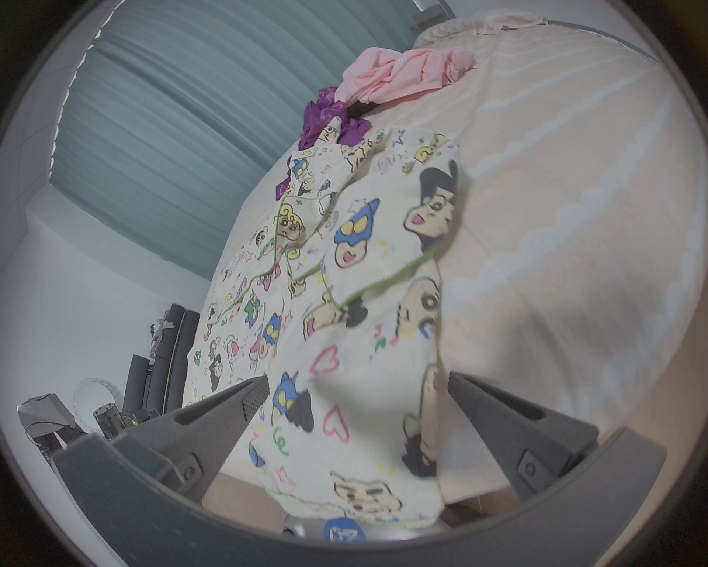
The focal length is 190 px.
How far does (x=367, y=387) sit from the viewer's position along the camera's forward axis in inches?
3.96

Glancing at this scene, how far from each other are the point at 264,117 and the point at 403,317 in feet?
5.439

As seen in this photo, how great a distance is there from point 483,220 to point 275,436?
8.76 inches

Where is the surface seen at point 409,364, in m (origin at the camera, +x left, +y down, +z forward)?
(-0.029, 0.042, 0.093)

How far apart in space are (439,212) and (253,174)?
173.4cm

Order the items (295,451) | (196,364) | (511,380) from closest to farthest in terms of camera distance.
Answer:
1. (511,380)
2. (295,451)
3. (196,364)

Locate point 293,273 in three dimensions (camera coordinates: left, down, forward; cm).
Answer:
(6.5, -1.1, 19.9)

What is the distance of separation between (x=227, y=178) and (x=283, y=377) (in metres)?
1.783

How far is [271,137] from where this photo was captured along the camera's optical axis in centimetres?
114.8

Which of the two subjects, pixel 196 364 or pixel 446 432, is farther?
pixel 196 364

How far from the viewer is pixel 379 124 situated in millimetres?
293

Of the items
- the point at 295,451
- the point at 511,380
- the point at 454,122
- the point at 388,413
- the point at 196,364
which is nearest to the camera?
the point at 511,380

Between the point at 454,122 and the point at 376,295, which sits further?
the point at 454,122

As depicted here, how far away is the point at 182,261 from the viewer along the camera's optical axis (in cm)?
170.2

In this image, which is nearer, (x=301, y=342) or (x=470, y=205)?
(x=470, y=205)

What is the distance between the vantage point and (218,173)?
1.222 meters

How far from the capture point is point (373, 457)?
3.14 inches

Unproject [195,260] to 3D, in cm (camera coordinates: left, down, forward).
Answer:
(178.0, -26.4, 175.7)

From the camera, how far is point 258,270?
26.7 cm

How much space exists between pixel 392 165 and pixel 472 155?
0.267 feet

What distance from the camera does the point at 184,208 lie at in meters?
1.328

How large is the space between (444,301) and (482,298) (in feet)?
0.069

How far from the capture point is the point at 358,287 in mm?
125
